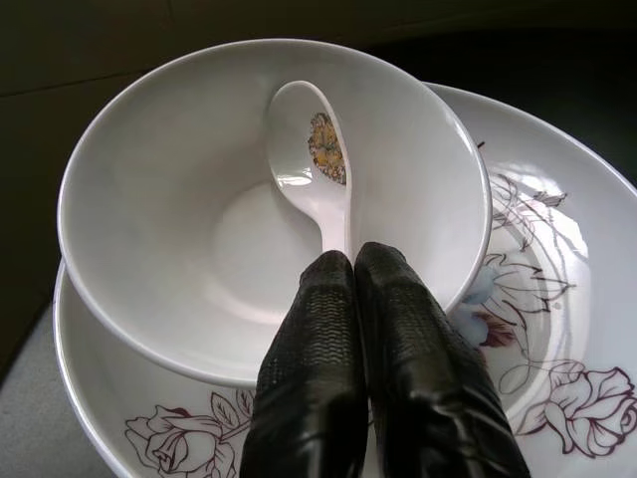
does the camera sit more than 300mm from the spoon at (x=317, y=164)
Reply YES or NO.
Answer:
NO.
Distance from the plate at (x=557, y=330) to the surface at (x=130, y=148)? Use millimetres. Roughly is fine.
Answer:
Around 155mm.
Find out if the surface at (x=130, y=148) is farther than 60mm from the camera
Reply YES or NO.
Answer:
YES.
